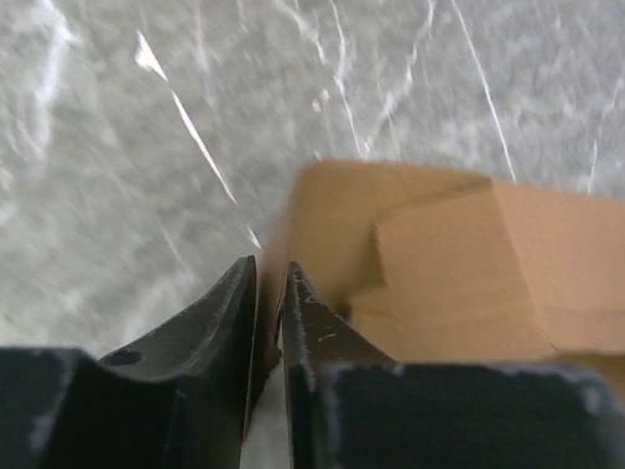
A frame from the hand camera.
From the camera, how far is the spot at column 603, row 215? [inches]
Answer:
6.8
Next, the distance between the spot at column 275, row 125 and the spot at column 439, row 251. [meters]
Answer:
0.127
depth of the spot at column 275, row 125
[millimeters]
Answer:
249
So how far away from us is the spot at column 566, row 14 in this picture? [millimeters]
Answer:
376
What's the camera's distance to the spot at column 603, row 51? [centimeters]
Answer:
37.8
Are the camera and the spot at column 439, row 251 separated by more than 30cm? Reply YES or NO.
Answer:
NO
